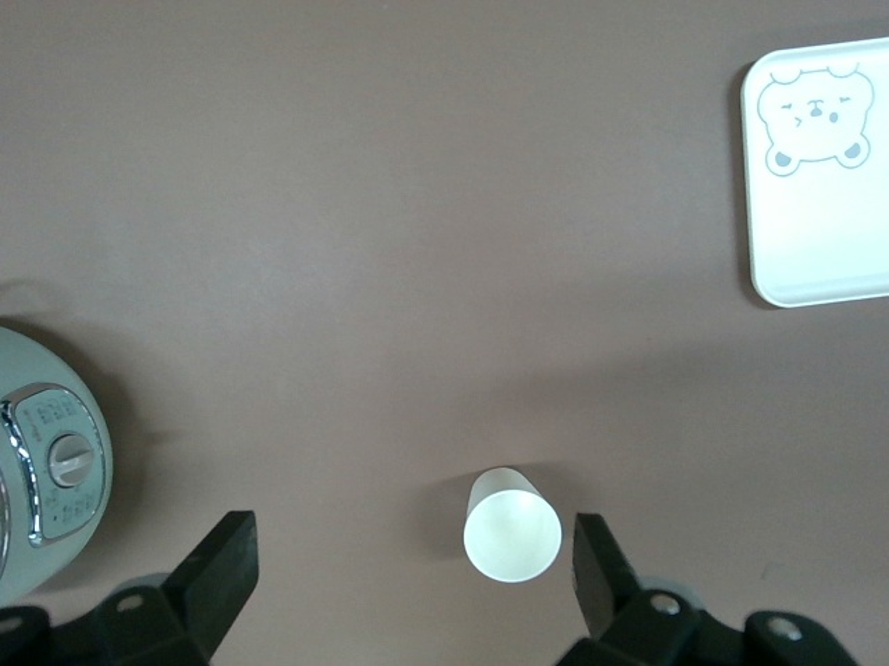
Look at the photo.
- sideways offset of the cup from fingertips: Right by 0.06 m
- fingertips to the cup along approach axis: 0.24 m
